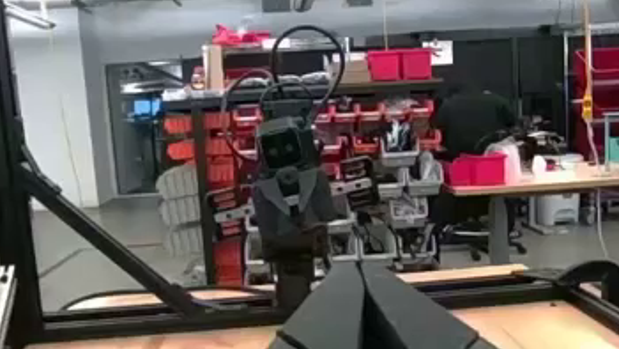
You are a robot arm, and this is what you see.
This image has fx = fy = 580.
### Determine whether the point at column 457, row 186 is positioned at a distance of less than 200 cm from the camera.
no

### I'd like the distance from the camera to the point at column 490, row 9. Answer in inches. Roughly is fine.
208 in

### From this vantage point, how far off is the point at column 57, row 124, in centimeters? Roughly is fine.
509 cm

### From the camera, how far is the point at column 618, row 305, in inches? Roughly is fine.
31 in

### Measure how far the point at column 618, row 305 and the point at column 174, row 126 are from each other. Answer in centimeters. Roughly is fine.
251 cm

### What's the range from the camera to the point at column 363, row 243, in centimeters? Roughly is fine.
271 cm

